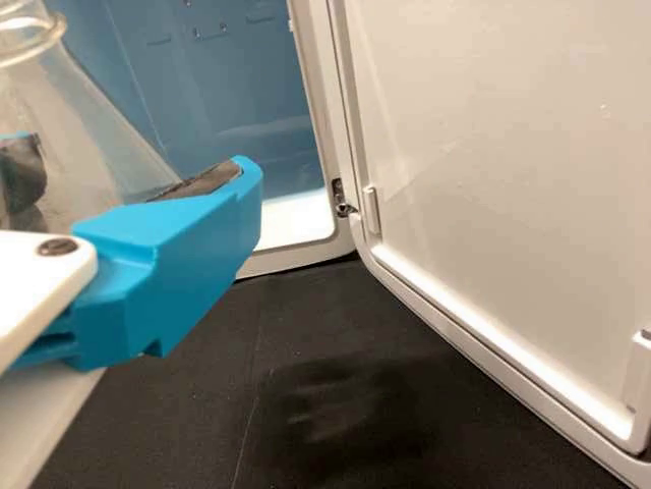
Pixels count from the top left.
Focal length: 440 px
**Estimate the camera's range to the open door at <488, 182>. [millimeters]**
198 millimeters

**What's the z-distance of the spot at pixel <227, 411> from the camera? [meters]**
0.28 meters

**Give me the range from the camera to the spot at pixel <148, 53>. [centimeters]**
49 centimeters

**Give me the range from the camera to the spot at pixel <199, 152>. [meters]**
0.55 meters

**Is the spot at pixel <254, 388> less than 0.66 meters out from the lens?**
Yes

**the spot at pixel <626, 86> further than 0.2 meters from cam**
No

